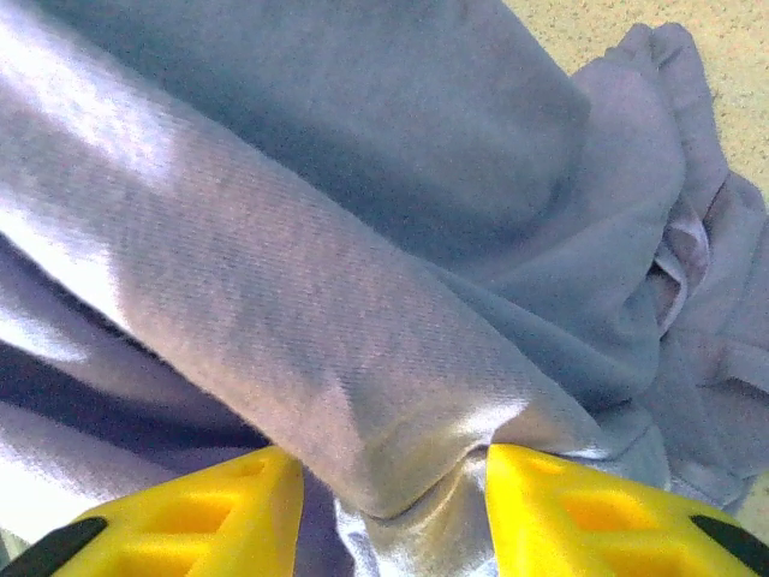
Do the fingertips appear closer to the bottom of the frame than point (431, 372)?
Yes.
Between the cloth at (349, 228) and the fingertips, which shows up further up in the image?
The cloth at (349, 228).
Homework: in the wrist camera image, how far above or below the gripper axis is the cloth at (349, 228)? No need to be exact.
2 inches up.
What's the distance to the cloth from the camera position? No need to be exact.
3 inches.
